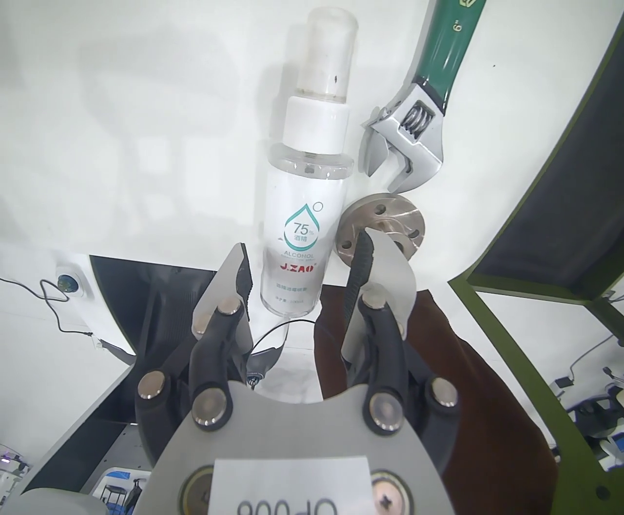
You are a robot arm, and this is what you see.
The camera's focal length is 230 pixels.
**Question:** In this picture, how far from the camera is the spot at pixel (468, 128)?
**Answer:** The estimated depth of the spot at pixel (468, 128) from the camera is 114 mm.

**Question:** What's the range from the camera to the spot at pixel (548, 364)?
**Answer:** The distance from the camera to the spot at pixel (548, 364) is 1537 mm.

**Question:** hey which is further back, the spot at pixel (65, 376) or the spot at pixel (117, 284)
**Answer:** Comparing the spot at pixel (117, 284) and the spot at pixel (65, 376), the more distant object is the spot at pixel (65, 376).

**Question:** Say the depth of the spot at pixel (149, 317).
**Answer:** Looking through the camera, the spot at pixel (149, 317) is about 616 mm away.

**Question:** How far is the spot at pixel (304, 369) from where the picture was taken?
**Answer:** Looking through the camera, the spot at pixel (304, 369) is about 1424 mm away.

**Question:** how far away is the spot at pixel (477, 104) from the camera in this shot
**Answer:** The distance between the camera and the spot at pixel (477, 104) comes out to 108 mm.

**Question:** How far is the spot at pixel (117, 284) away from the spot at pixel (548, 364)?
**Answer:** The spot at pixel (548, 364) lies at a distance from the spot at pixel (117, 284) of about 2602 mm.

